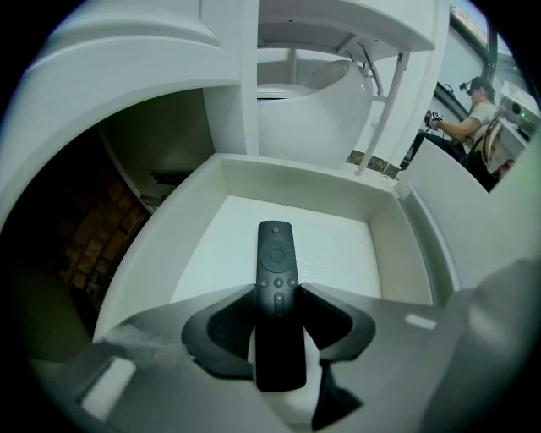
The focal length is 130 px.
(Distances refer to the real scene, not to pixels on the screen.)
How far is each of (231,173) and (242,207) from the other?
4.6cm

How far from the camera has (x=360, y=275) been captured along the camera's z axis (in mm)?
114

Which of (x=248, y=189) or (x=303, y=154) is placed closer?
(x=248, y=189)

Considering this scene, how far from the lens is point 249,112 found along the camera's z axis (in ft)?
0.412

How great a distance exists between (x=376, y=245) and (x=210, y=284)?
190 mm

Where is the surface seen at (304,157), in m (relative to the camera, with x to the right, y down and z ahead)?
(0.120, -0.229, 0.451)

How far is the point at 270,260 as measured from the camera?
11.8 centimetres

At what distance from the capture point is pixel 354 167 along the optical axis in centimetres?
80.9

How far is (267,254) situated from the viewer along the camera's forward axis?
12.1 cm

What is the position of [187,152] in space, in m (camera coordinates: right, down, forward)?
(-0.129, -0.098, 0.159)

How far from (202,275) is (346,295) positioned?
130mm

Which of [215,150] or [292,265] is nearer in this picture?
[292,265]

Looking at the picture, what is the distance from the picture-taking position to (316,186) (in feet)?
0.443

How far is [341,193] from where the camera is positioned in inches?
5.19

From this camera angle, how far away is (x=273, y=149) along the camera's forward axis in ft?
1.379

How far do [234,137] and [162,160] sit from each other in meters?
0.160

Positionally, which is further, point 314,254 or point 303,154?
point 303,154

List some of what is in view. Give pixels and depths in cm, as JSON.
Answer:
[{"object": "slim black remote control", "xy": [277, 262], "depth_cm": 11.7}]
